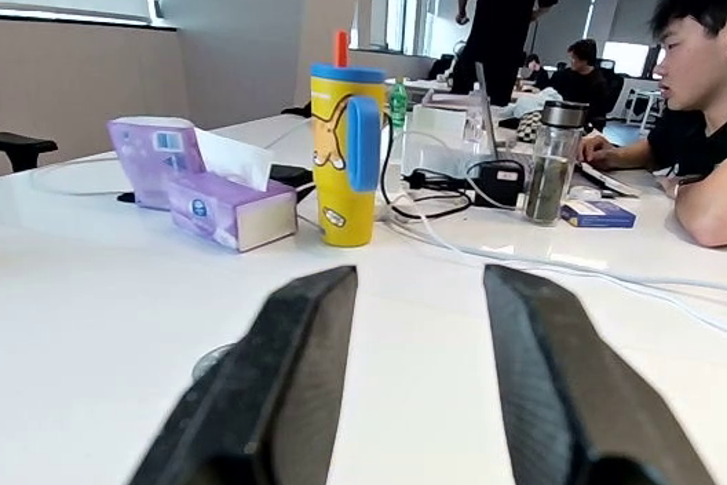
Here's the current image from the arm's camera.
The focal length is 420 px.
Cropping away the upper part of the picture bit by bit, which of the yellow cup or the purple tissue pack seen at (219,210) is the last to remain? The purple tissue pack
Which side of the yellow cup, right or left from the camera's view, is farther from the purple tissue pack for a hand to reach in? Right
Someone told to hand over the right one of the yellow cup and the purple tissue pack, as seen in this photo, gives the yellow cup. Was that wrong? No
